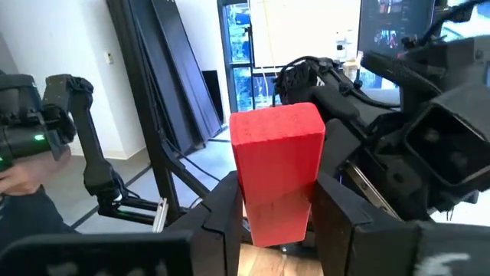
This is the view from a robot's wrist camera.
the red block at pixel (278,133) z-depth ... 78 millimetres
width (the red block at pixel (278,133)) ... 28 millimetres
